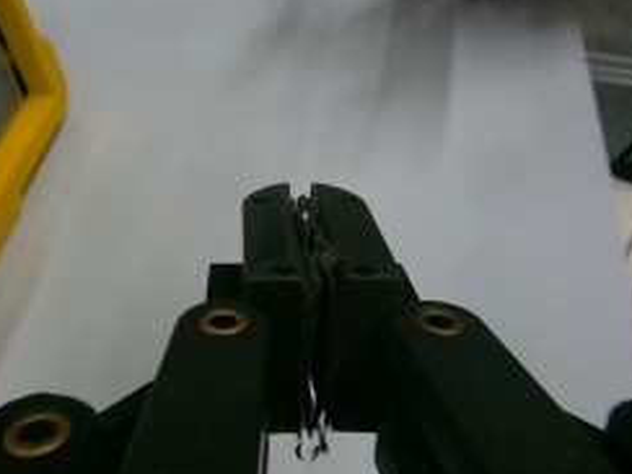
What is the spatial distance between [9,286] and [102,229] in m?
0.051

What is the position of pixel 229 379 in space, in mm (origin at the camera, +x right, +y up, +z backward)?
(-10, -16, -63)

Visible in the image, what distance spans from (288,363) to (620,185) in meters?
0.367

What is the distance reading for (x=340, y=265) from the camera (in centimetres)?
8.4

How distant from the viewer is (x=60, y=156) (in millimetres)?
297

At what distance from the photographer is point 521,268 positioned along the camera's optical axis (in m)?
0.275

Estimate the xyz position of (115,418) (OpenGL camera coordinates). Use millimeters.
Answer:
(-24, -22, -66)

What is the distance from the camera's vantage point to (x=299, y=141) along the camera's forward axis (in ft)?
1.025

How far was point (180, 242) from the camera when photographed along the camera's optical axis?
271 millimetres

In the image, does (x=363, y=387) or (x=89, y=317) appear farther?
(x=89, y=317)

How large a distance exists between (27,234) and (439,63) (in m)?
0.258

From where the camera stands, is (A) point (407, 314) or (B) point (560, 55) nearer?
(A) point (407, 314)

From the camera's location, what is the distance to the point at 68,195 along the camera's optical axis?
283mm

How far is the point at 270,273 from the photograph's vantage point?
3.22 inches

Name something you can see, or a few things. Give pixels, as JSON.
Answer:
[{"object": "small screw", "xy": [304, 211]}]

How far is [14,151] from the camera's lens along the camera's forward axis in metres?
0.265

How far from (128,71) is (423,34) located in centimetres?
19.0
